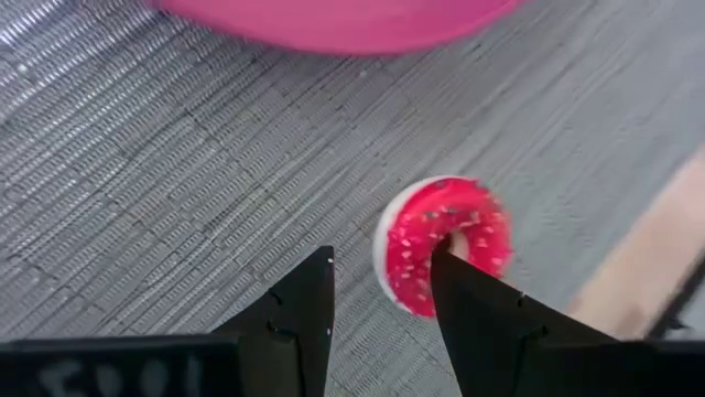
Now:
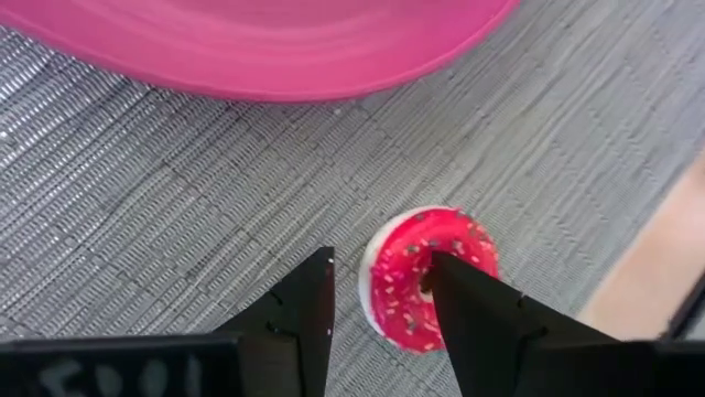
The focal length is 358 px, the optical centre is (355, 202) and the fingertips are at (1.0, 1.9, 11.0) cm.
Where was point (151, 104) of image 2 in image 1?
[176, 49]
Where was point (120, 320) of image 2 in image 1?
[136, 270]
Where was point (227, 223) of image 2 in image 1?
[247, 179]
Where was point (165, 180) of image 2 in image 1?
[187, 130]
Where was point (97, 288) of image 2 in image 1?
[113, 235]
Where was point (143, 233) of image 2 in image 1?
[162, 182]
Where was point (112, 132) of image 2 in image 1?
[136, 76]
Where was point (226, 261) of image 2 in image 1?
[243, 218]
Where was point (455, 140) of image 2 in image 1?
[475, 113]
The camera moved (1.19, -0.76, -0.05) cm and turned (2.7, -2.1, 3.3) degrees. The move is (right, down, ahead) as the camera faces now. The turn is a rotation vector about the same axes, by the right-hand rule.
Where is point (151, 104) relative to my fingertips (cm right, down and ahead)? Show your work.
In image 1: (176, 49)
Lens distortion: small
Corrected for the turn = (176, 49) rotated by (-2.7, 2.1, -3.3) degrees = (187, 81)
Shift in x = 187 − 151 = 36 px
Pixels from centre = 187 − 355 = -168 px
Depth = (focal length × move right − pixels from centre × move ahead) ÷ shift = (358 × 1.19 − (-168) × (-0.05)) ÷ 36 = (426.02 − 8.4) ÷ 36 = 417.62 ÷ 36 = 11.6 cm
Right of the camera = (x − centre x) × depth ÷ focal length = (151 − 355) × 11.6 ÷ 358 = -6.6 cm
Down from the camera = (y − centre y) × depth ÷ focal length = (104 − 202) × 11.6 ÷ 358 = -3.2 cm
Offset = (right, down, depth) − fingertips = (-6.6, -3.2, 11.6) − (1.0, 1.9, 11.0) = (-7.6, -5.1, 0.6) cm
Between the fingers? no
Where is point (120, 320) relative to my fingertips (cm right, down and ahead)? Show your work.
In image 1: (136, 270)
Lens distortion: small
Corrected for the turn = (136, 270) rotated by (-2.7, 2.1, -3.3) degrees = (156, 298)
Shift in x = 156 − 120 = 36 px
Pixels from centre = 156 − 355 = -199 px
Depth = (focal length × move right − pixels from centre × move ahead) ÷ shift = (358 × 1.19 − (-199) × (-0.05)) ÷ 36 = (426.02 − 9.95) ÷ 36 = 416.07 ÷ 36 = 11.6 cm
Right of the camera = (x − centre x) × depth ÷ focal length = (120 − 355) × 11.6 ÷ 358 = -7.6 cm
Down from the camera = (y − centre y) × depth ÷ focal length = (320 − 202) × 11.6 ÷ 358 = 3.8 cm
Offset = (right, down, depth) − fingertips = (-7.6, 3.8, 11.6) − (1.0, 1.9, 11.0) = (-8.6, 1.9, 0.6) cm
Between the fingers? no
